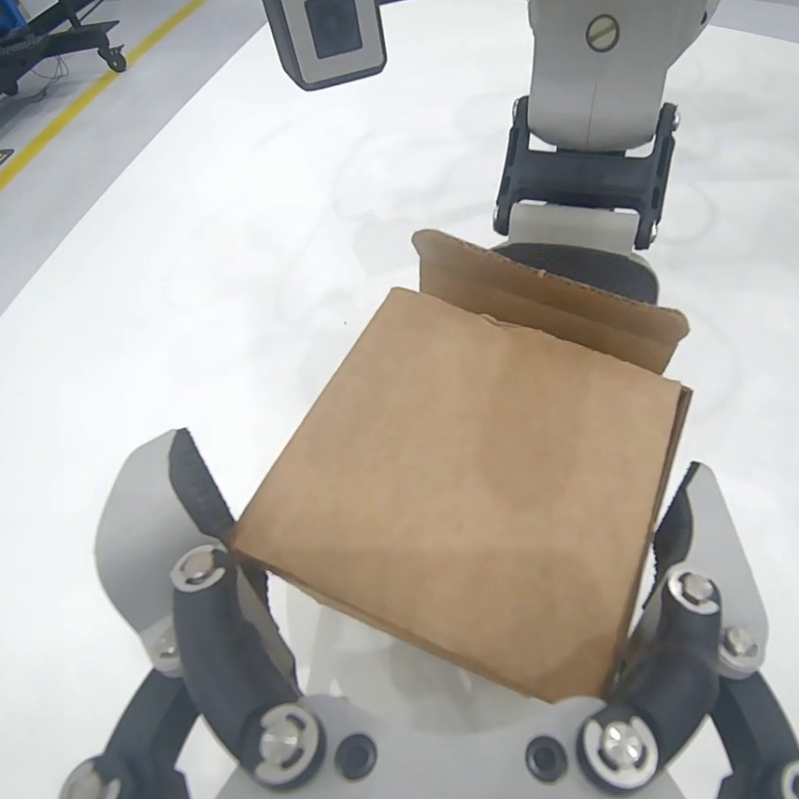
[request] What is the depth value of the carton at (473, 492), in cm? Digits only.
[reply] 9
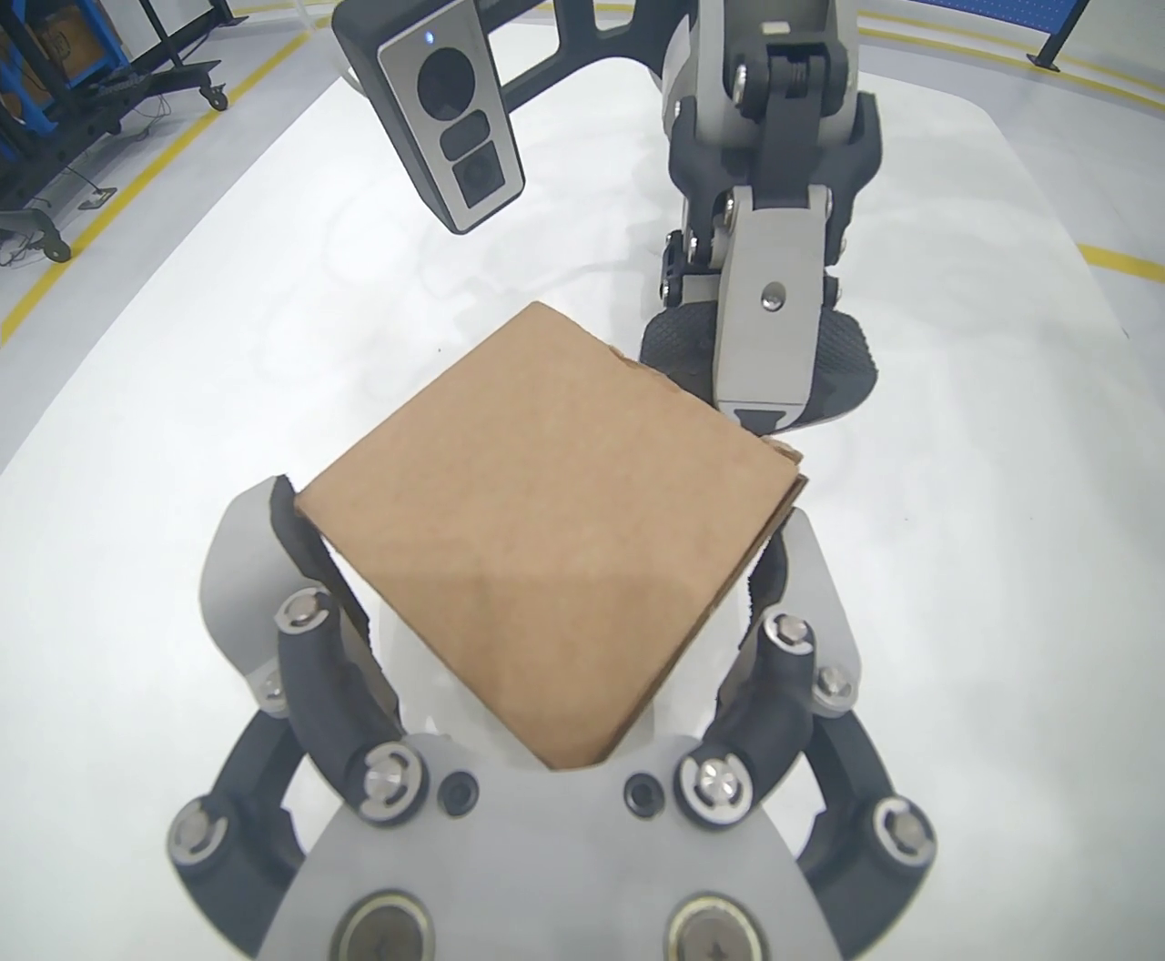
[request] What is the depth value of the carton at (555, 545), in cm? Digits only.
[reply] 9
